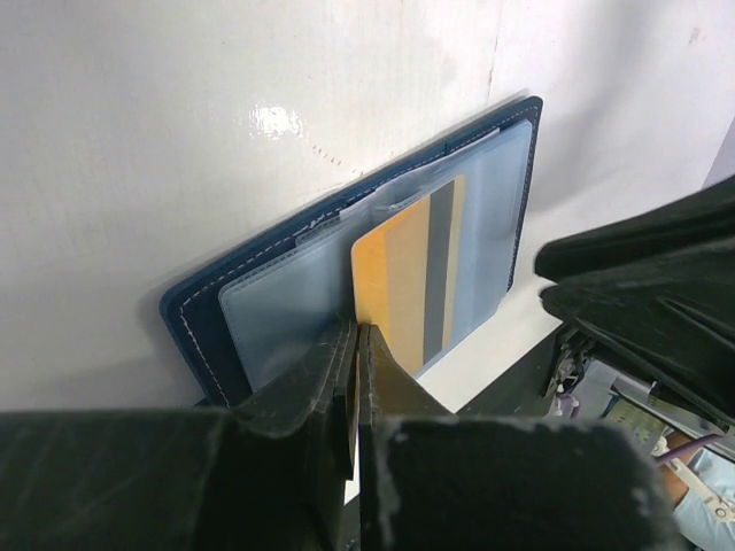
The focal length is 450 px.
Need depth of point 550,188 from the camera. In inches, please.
9.2 inches
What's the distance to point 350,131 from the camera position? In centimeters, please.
12.6 centimeters
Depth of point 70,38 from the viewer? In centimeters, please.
7.7 centimeters
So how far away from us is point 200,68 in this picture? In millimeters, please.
93 millimeters
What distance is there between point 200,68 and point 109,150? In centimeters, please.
2.5 centimeters
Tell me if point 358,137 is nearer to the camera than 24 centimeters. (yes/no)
yes
